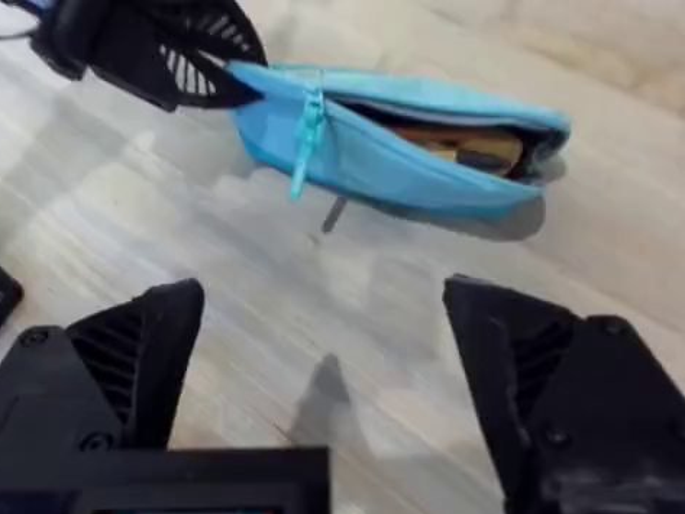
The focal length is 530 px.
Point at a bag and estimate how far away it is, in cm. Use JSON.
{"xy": [341, 125], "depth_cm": 32.5}
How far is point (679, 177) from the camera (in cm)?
35.4
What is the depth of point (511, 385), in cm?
12.9
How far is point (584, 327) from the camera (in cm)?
14.2
